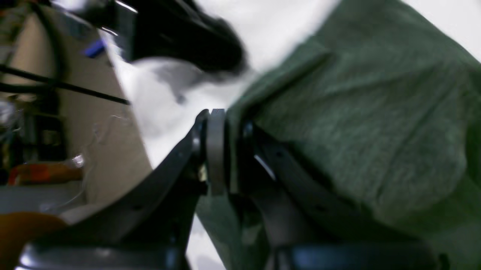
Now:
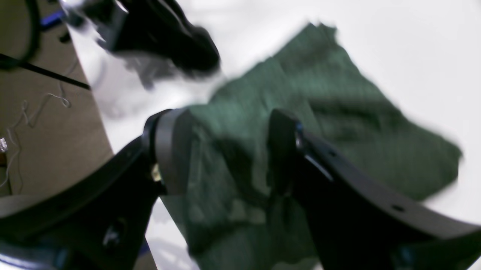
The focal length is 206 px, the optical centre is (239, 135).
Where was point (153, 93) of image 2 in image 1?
[185, 105]
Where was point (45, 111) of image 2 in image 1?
[111, 130]
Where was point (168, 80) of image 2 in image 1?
[198, 89]
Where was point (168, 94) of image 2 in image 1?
[200, 105]
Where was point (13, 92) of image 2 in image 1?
[87, 116]
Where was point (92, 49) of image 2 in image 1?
[129, 69]
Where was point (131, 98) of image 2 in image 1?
[165, 113]
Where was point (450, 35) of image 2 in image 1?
out of view
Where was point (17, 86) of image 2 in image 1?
[89, 111]
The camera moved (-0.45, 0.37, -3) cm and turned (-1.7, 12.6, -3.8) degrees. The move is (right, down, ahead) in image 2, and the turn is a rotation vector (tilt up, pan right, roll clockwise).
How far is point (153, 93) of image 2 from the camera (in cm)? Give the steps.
In image 1: (185, 105)
Lens distortion: small
With the camera's turn undone = (185, 105) rotated by (1.7, -12.6, 3.8) degrees = (135, 90)
Shift in x = 135 - 153 = -18 px
Pixels from centre = 135 - 239 = -104 px
Depth = (focal length × move right - pixels from centre × move ahead) / shift = (206 × (-0.45) - (-104) × (-3)) / (-18) = (-92.7 - 312) / (-18) = -404.7 / (-18) = 22.5 cm
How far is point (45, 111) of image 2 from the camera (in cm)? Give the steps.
In image 1: (111, 130)
Lens distortion: small
With the camera's turn undone = (111, 130) rotated by (1.7, -12.6, 3.8) degrees = (38, 111)
Shift in x = 38 - 45 = -7 px, too small to triangulate
Estimated depth ≈ 127.9 cm
